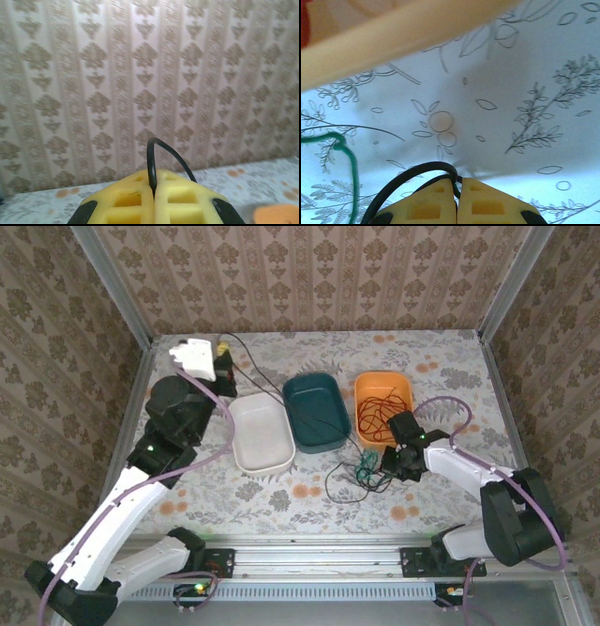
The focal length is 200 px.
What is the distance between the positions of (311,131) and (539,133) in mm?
130

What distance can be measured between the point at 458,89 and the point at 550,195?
2.81 inches

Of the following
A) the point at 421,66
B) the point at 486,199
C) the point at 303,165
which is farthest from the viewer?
the point at 303,165

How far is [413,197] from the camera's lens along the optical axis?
0.240 ft

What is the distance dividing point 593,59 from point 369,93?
0.342 ft

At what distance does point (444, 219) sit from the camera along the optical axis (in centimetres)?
6.0

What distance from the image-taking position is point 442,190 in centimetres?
8.0

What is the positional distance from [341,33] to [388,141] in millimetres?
58

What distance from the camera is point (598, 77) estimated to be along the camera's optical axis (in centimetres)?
8.0

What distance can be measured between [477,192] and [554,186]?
4.8cm

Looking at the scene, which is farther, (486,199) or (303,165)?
(303,165)

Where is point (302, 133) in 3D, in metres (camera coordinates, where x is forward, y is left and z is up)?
(0.122, 0.091, -0.013)

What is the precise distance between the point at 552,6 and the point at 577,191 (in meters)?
0.09

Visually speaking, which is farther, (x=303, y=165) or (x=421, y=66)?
(x=303, y=165)

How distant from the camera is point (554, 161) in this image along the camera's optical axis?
9.4 centimetres

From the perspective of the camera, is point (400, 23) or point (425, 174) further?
point (425, 174)

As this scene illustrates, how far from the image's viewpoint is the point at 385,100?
4.09 inches

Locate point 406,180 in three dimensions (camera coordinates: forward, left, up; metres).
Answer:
(0.112, 0.025, -0.039)

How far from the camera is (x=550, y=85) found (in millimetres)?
85

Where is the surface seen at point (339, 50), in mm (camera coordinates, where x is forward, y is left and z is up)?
(90, 50, 28)

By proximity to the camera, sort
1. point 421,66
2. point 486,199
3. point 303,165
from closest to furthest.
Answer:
point 486,199 < point 421,66 < point 303,165

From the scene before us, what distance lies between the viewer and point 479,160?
4.02 inches

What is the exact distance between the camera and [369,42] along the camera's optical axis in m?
0.09
